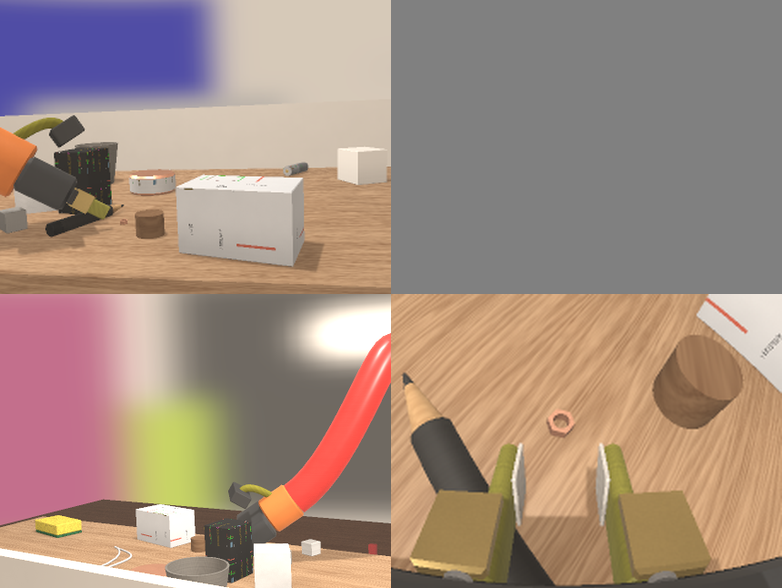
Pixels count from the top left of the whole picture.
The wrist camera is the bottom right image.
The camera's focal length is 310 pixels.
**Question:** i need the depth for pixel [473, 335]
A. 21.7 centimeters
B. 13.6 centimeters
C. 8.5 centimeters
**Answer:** B. 13.6 centimeters

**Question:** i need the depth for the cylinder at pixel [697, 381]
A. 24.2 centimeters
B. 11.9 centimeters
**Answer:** B. 11.9 centimeters

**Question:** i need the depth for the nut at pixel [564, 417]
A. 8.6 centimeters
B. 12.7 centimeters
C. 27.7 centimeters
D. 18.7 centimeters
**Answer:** B. 12.7 centimeters

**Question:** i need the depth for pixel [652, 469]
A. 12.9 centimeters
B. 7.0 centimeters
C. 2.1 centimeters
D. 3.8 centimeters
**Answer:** A. 12.9 centimeters

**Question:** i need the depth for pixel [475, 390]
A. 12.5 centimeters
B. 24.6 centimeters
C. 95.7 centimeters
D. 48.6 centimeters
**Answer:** A. 12.5 centimeters

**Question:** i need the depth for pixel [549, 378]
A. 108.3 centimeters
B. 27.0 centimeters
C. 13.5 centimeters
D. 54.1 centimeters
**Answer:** C. 13.5 centimeters

